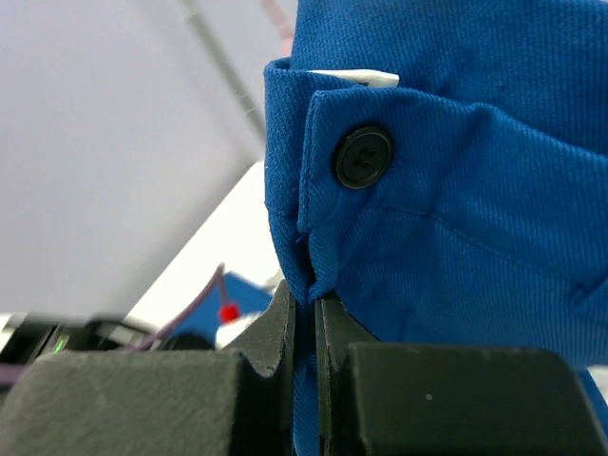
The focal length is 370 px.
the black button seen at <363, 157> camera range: 116 mm
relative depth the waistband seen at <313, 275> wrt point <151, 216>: -780 mm
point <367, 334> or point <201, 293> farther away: Point <201, 293>
